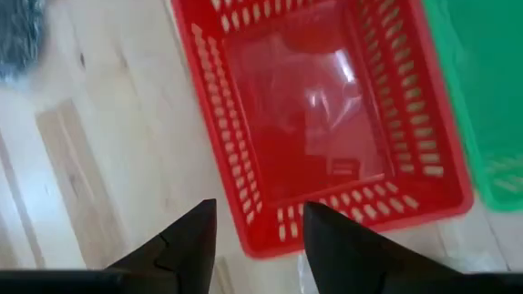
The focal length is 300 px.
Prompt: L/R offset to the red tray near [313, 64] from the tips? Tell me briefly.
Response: Something like 4.3 cm to the right.

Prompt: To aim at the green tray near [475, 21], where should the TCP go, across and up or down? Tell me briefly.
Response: The offset is 13.7 cm to the right and 7.2 cm up.

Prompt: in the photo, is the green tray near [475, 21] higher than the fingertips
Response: Yes.

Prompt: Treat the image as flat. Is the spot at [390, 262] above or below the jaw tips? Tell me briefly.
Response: The spot at [390, 262] appears below the jaw tips in the image.

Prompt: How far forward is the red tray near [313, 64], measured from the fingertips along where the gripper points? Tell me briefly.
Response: 10.9 cm along the approach axis.

